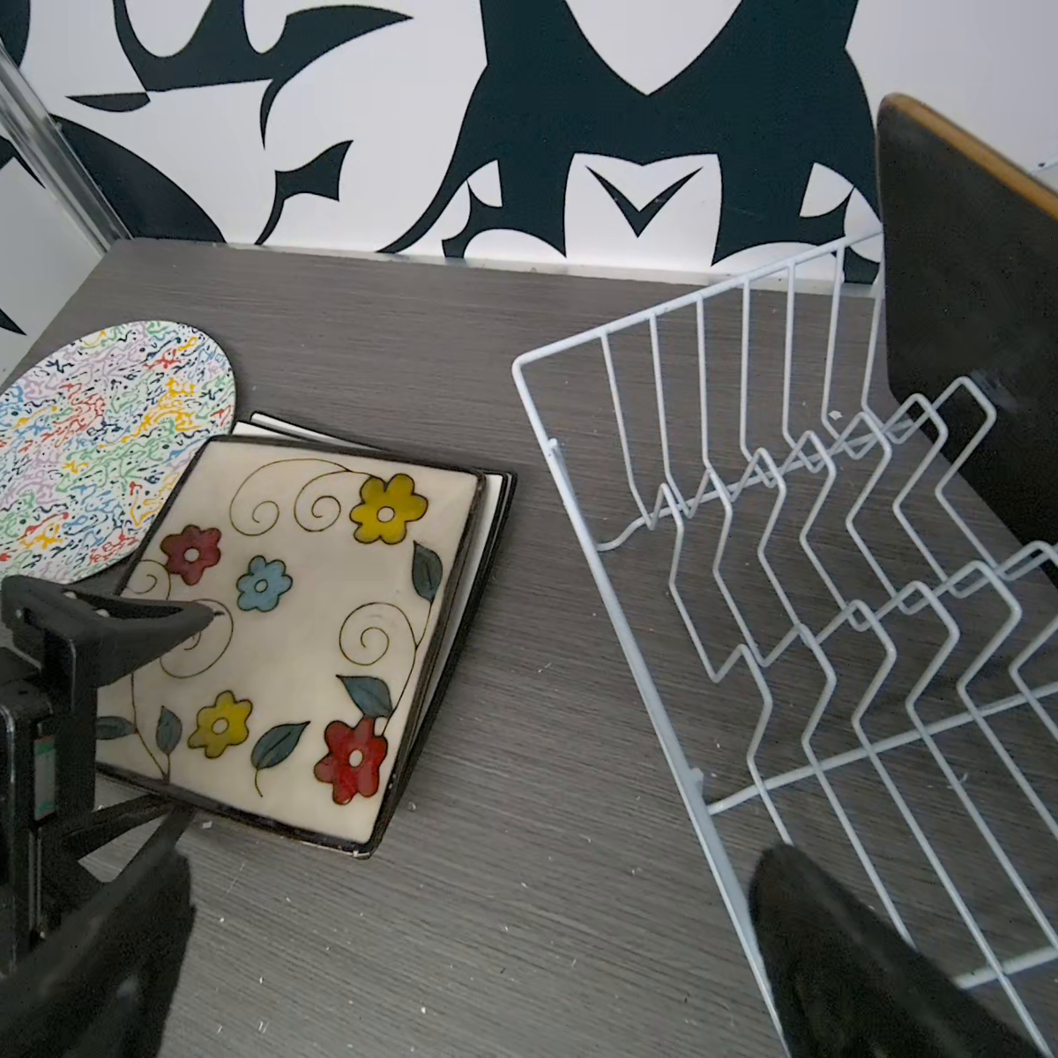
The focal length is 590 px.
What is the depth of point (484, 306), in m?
0.494
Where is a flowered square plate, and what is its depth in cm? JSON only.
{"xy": [310, 538], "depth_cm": 37.5}
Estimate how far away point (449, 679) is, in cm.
33.3
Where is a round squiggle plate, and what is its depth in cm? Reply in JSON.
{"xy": [81, 446], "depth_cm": 49.5}
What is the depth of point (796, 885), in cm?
8.5
